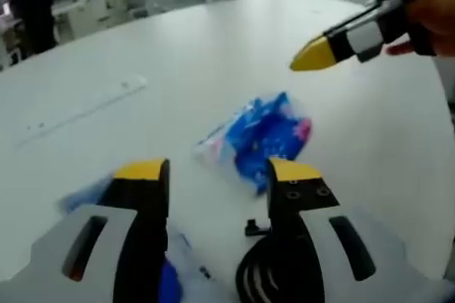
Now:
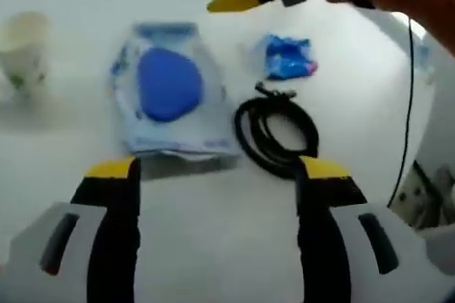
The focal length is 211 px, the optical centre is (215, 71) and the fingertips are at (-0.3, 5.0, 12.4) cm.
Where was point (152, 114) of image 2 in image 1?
out of view
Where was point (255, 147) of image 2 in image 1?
[268, 301]
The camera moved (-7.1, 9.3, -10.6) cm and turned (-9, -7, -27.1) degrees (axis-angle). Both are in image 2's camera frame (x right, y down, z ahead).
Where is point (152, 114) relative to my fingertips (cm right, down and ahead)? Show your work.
In image 1: out of view, so can't triangulate
Depth ~ 19.9 cm
Right of the camera ~ -6.3 cm
Down from the camera ~ 4.3 cm
Offset = (right, down, depth) - fingertips = (-6.3, 4.3, 19.9) - (-0.3, 5.0, 12.4) = (-6.0, -0.7, 7.5) cm
Is that point where the fingertips would close? no
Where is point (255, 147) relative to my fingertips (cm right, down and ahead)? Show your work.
In image 1: (268, 301)
Lens distortion: too large to triangulate
Depth ~ 21.2 cm
Right of the camera ~ 4.3 cm
Down from the camera ~ 8.1 cm
Offset = (right, down, depth) - fingertips = (4.3, 8.1, 21.2) - (-0.3, 5.0, 12.4) = (4.6, 3.1, 8.8) cm
Is that point where the fingertips would close? no
